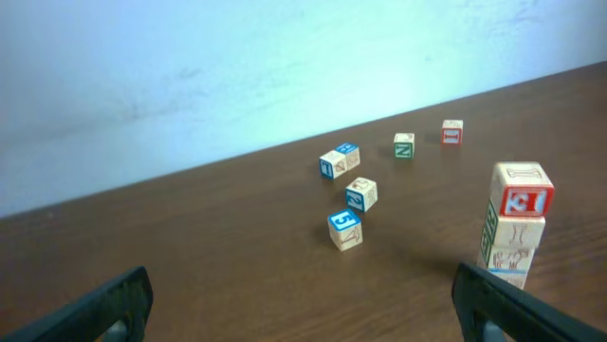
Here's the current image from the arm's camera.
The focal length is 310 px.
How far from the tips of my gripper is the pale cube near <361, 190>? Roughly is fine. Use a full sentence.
Measured at the fingertips, my distance to the pale cube near <361, 190> is 31 cm.
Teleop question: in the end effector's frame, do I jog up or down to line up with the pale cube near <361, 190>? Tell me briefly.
Shift down.
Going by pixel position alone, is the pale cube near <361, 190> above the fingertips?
Yes.
